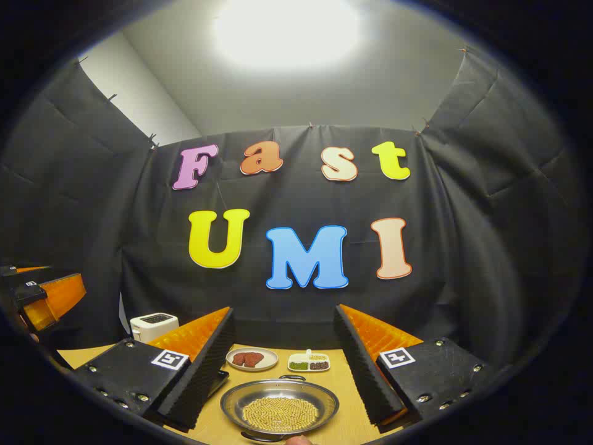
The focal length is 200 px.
Check whether the distance from the camera to the divided dish seen at (308, 363) is below 300 millimetres.
(1) Yes
(2) No
2
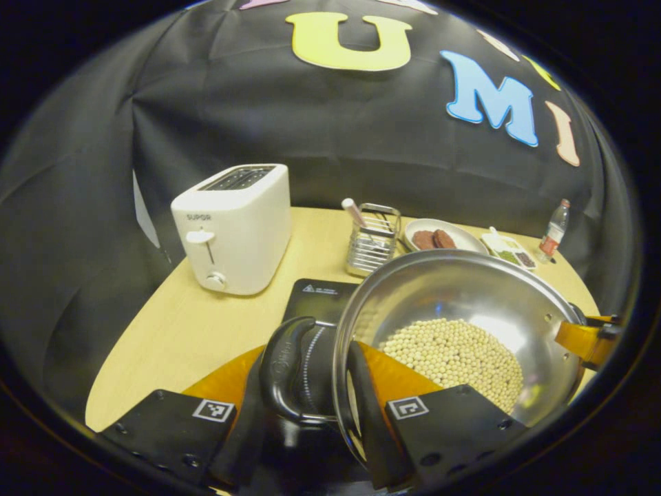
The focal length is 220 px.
Check whether the distance from the camera to the black induction cooktop seen at (318, 296) is below 690 millimetres.
(1) Yes
(2) No
1
